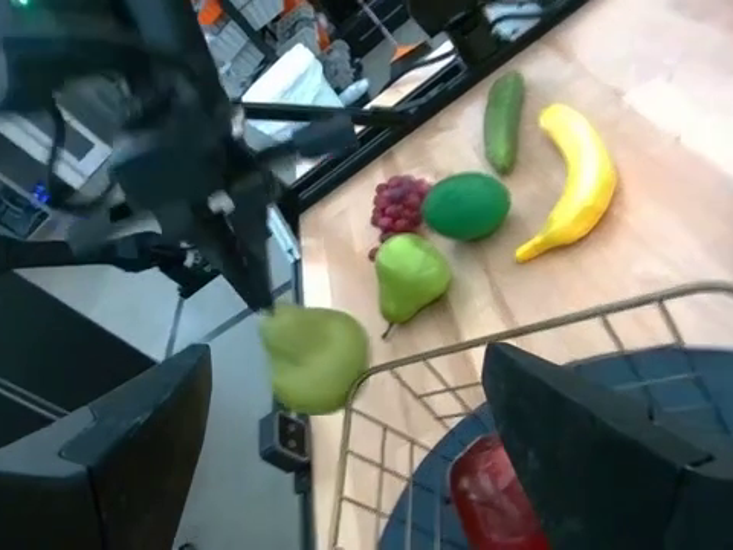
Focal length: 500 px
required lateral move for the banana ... right
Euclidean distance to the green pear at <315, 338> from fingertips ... 221 mm
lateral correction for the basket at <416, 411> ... right
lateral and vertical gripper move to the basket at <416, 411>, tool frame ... 94 mm right, 211 mm down
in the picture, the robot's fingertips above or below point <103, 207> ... below
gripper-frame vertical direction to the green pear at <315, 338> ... down
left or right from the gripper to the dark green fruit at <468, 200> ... right
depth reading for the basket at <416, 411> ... 441 mm
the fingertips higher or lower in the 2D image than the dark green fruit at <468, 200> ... lower
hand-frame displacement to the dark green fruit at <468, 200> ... 153 mm right, 42 mm down, 378 mm forward
